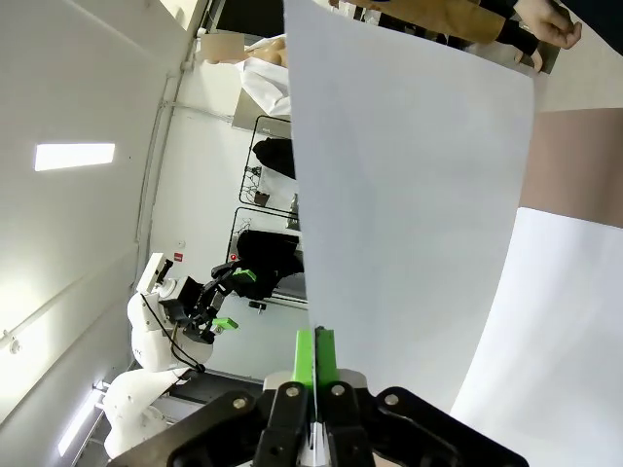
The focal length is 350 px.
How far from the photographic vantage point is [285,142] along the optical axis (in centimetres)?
378.6

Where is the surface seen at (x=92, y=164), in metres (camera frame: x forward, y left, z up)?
(2.574, 1.909, 0.693)

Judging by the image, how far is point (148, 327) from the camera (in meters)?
0.608

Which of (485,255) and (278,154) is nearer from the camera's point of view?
(485,255)

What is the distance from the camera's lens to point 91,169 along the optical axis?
8.529 ft

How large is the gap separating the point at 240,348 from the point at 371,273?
4.989 meters

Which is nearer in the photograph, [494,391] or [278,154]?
[494,391]

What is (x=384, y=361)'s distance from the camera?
0.167 meters

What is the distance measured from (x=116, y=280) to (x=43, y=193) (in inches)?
74.73

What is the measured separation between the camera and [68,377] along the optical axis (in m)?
2.641

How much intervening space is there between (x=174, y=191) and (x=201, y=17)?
7.759 feet

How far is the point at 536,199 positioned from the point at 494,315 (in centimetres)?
11.4

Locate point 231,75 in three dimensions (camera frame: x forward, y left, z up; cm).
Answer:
(396.7, 102.8, 212.1)

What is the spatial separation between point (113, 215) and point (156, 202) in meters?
1.076

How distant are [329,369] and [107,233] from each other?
3.783 metres

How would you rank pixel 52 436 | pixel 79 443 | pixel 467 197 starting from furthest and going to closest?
pixel 79 443, pixel 52 436, pixel 467 197

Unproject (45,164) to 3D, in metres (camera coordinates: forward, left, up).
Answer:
(1.882, 1.854, 0.553)

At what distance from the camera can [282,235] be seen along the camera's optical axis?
4257mm

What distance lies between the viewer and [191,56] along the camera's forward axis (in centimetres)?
388.3

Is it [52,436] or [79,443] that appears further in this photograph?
[79,443]

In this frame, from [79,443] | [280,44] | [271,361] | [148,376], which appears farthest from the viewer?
[271,361]

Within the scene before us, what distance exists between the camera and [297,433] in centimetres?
8.0

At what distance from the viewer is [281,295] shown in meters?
4.623
